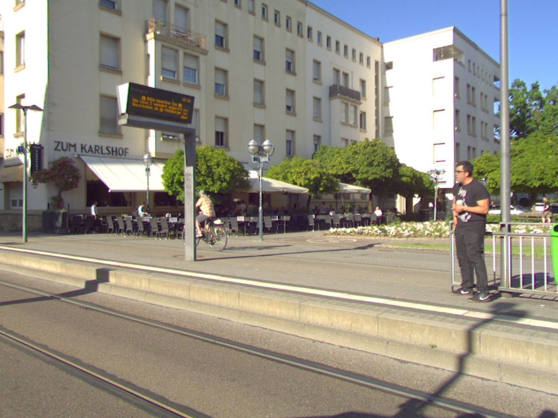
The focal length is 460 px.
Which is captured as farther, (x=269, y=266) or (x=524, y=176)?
(x=524, y=176)

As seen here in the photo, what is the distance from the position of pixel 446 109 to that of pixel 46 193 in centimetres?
3790

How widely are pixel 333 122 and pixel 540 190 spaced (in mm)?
17769

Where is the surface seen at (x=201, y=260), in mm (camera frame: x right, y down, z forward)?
(-1766, 1134, 10505)

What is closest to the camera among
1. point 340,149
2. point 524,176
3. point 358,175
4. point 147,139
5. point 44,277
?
point 44,277

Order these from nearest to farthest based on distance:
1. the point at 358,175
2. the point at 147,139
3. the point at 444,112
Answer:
the point at 147,139, the point at 358,175, the point at 444,112

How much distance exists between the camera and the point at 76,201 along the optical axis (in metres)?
23.4

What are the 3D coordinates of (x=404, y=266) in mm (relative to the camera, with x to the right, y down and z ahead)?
(2583, 1149, 9658)

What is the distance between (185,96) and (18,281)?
196 inches

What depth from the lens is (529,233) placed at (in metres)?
5.76

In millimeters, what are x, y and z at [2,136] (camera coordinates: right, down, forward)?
(-15849, -4055, 25733)

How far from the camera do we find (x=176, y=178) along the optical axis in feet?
68.6

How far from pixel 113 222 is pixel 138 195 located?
5.35 metres

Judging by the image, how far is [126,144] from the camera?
84.6ft

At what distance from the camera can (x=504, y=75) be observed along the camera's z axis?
6.03 m

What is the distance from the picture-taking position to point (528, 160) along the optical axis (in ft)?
100

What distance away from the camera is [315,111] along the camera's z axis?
135 ft

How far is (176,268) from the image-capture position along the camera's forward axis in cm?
864

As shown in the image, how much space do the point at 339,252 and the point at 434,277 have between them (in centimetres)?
553

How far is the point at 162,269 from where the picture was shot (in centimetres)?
851

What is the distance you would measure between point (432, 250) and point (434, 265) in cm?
437

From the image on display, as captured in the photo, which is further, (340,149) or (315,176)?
(340,149)

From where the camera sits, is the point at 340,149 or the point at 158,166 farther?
the point at 340,149
